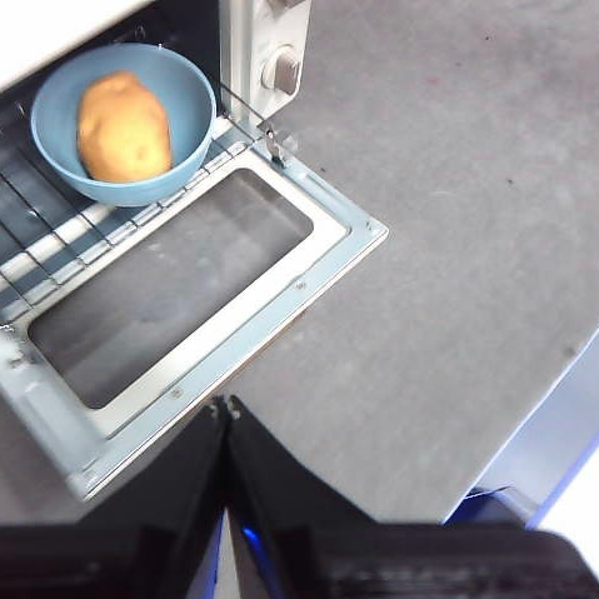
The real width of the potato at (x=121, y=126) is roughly 6.4 centimetres.
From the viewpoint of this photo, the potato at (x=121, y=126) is 39.4 centimetres away.
